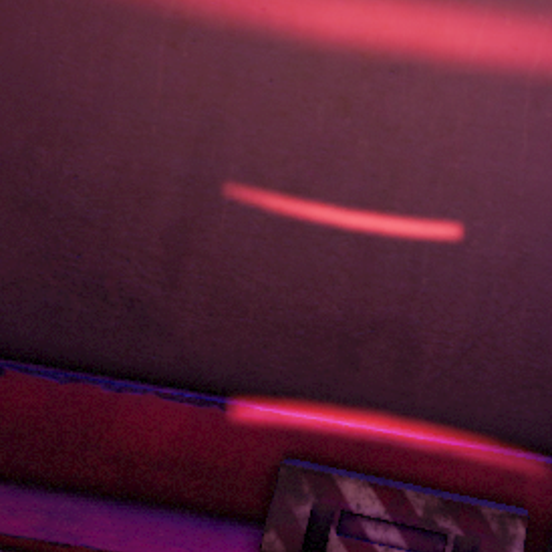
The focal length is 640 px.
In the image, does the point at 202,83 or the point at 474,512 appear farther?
the point at 202,83

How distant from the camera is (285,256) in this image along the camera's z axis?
323 inches

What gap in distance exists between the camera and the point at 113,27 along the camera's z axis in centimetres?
872

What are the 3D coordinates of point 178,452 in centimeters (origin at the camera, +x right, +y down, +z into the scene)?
(-108, 205, 755)

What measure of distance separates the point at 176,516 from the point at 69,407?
1.77 metres

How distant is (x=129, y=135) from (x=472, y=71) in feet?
14.5

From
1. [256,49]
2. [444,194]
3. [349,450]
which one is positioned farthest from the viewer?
[256,49]

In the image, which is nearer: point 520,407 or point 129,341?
point 520,407

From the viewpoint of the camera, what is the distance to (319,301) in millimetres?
8053

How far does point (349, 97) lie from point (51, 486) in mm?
5860

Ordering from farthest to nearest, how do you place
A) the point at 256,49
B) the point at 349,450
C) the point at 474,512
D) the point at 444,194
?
1. the point at 256,49
2. the point at 444,194
3. the point at 349,450
4. the point at 474,512

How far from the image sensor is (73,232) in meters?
8.49

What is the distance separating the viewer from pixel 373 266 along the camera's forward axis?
799 cm

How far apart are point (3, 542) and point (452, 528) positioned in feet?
13.3

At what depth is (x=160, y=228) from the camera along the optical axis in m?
8.42

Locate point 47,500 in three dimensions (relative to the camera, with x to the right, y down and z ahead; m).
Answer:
(-2.36, 2.39, 7.10)

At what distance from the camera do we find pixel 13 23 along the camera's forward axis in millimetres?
8815

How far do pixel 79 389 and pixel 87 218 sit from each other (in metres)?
2.17

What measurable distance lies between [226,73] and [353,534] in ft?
19.1

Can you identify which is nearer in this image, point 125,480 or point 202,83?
point 125,480

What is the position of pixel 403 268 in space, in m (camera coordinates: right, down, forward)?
(1.63, -0.08, 7.92)

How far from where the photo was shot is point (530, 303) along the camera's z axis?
7.60m

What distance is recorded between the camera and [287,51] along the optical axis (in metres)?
8.50
